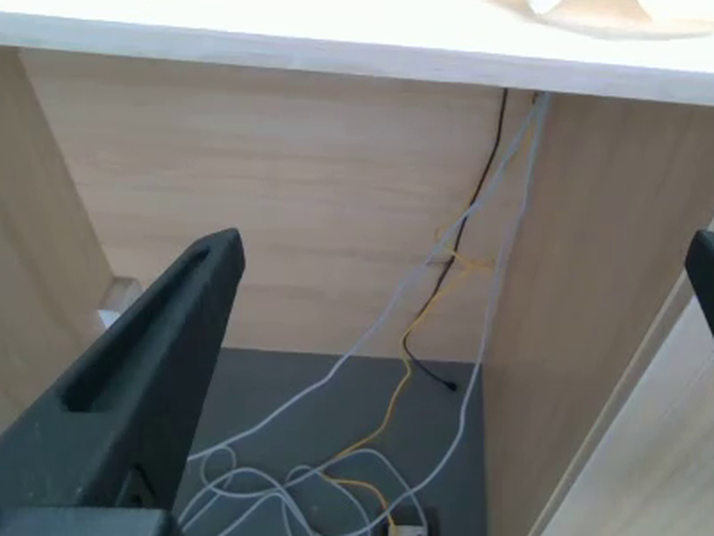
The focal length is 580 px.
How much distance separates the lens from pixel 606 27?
28.0 centimetres

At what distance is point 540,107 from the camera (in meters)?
0.777

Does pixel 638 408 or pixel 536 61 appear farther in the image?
pixel 638 408

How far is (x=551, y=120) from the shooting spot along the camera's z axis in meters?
0.769

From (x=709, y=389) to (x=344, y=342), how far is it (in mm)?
862

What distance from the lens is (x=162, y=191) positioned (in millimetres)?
1021

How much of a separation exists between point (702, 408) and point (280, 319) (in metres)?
0.874

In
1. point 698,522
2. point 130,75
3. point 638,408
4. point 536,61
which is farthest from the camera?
point 130,75

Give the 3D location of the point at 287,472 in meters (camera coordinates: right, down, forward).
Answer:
(-0.124, 0.376, 1.114)

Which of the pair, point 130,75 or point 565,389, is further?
point 130,75

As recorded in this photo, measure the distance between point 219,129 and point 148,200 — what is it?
0.208 m

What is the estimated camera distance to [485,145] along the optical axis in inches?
34.10

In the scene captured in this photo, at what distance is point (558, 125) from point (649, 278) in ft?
1.138

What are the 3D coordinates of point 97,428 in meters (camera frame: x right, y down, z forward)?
(-0.034, 0.021, 0.083)

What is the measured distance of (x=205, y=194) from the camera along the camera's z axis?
101.4 centimetres

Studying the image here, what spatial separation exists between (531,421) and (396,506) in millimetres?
381

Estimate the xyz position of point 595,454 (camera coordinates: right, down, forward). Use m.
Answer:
(0.227, 0.179, 0.545)

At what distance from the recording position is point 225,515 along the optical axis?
107.7 cm

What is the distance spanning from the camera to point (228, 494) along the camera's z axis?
1097 mm

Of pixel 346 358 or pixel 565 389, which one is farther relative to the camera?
pixel 346 358

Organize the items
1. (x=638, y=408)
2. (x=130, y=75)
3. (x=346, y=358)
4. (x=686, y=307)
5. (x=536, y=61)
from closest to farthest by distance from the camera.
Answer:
1. (x=536, y=61)
2. (x=686, y=307)
3. (x=638, y=408)
4. (x=130, y=75)
5. (x=346, y=358)

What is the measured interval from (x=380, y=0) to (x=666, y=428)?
1.381 feet

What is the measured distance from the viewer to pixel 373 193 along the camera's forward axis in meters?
0.960
